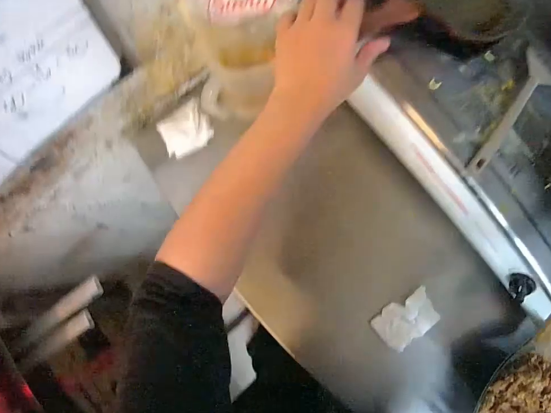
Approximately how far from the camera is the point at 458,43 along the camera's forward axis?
42.4cm

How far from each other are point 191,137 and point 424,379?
0.537 meters

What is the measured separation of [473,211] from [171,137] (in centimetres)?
45.1

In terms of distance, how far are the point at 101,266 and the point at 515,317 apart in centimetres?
99.4

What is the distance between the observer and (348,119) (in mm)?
557

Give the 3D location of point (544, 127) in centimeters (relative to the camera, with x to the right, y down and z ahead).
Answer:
(41.2, -12.3, 41.0)

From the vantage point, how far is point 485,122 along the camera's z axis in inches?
15.83

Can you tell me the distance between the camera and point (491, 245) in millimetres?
426

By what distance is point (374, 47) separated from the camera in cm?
30.6

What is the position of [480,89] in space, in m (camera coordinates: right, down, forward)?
(0.287, -0.170, 0.413)

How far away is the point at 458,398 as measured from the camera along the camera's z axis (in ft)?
1.511

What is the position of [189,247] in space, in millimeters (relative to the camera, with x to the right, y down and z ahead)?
(-75, 34, 290)

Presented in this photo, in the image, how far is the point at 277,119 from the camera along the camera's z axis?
0.943 ft

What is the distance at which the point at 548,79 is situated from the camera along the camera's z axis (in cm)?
40.4

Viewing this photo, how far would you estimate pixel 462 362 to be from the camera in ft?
1.583
